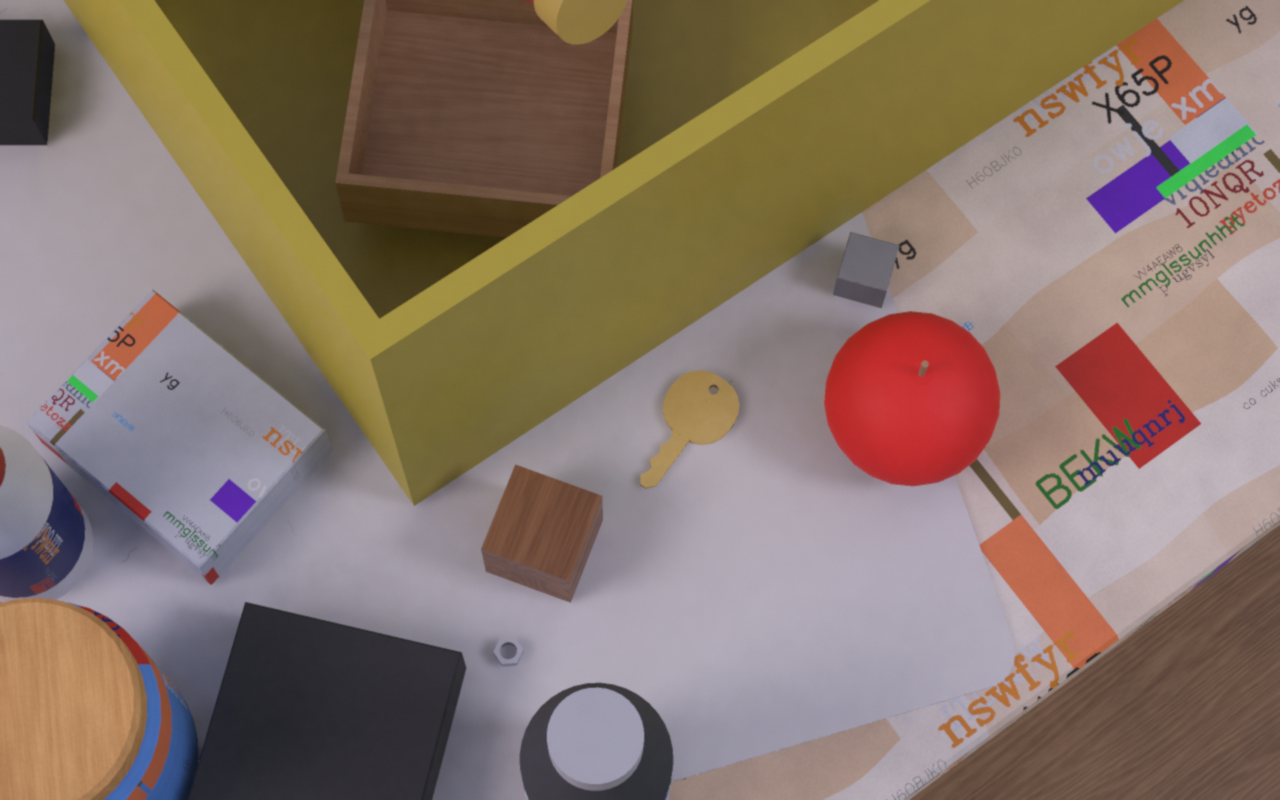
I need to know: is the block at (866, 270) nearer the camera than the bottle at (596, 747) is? No.
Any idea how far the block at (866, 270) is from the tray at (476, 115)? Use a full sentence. The Euclidean distance from the block at (866, 270) to the tray at (476, 115) measures 6.3 inches.
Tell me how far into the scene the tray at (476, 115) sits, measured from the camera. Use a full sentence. The photo places the tray at (476, 115) at a depth of 36.4 inches.
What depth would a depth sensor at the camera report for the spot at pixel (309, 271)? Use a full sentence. The estimated depth of the spot at pixel (309, 271) from the camera is 29.7 inches.
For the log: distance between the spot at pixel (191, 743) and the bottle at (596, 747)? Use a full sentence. Measured point to point, the spot at pixel (191, 743) and the bottle at (596, 747) are 7.4 inches apart.
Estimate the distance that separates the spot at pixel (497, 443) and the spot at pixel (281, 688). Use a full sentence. The straight-line distance between the spot at pixel (497, 443) and the spot at pixel (281, 688) is 4.9 inches.
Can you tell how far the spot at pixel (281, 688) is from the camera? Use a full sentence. The spot at pixel (281, 688) appears at a camera distance of 33.7 inches.
